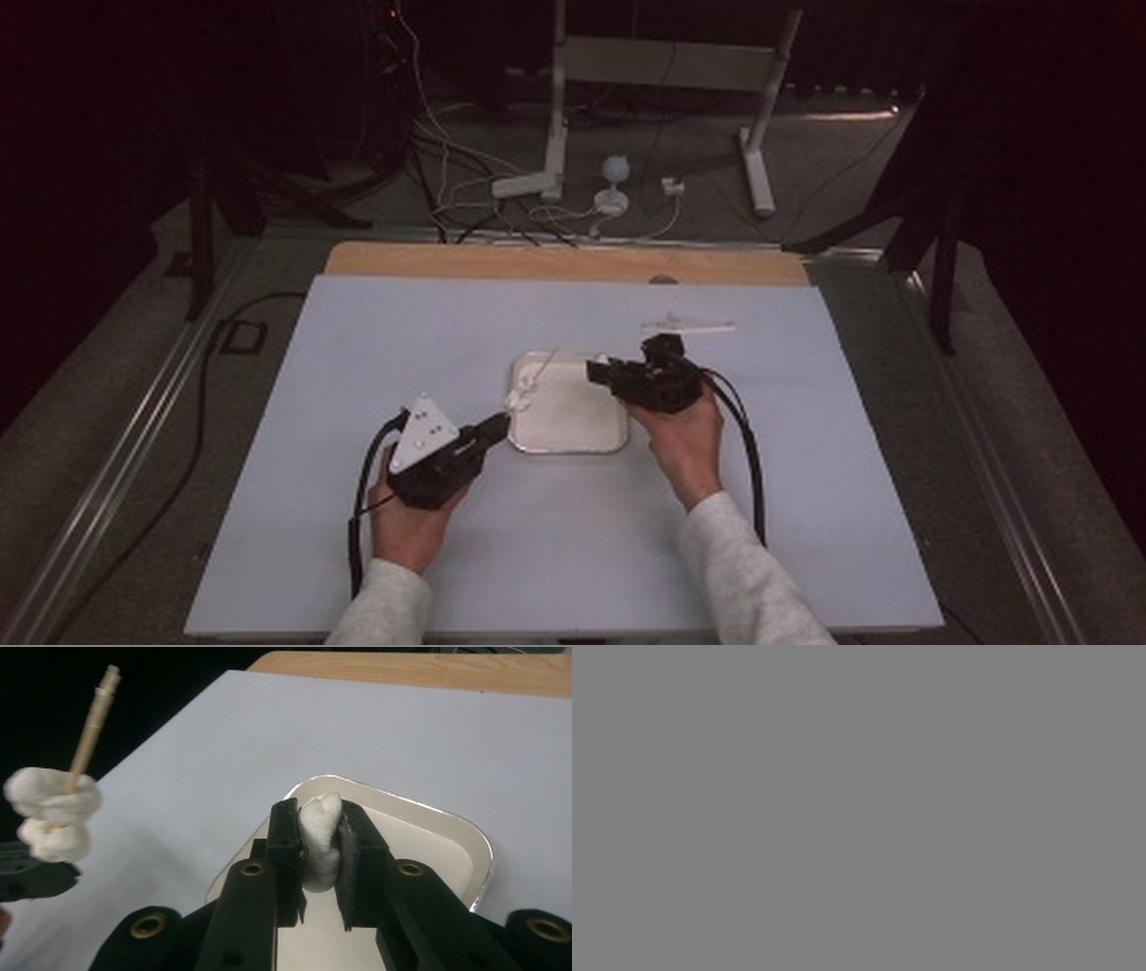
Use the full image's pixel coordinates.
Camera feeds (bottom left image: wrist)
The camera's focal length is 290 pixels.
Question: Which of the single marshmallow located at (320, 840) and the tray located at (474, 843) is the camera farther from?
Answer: tray

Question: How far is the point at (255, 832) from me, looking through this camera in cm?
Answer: 23.9

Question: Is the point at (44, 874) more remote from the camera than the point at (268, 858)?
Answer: yep

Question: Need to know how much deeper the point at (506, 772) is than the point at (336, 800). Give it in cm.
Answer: 11.3

